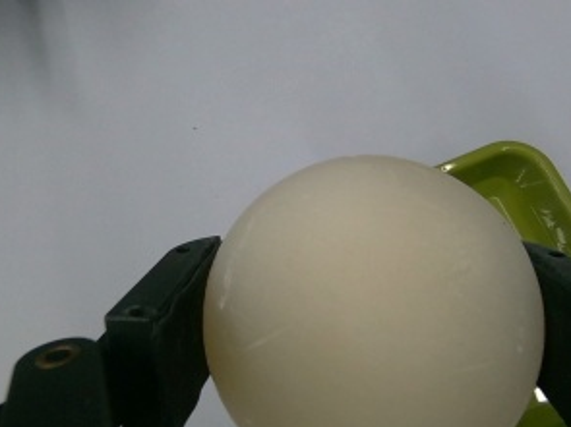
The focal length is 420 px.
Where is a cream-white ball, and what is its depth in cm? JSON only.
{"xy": [374, 308], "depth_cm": 6.8}
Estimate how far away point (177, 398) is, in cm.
7.0
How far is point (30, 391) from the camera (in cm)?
5.5
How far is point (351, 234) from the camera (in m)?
0.072
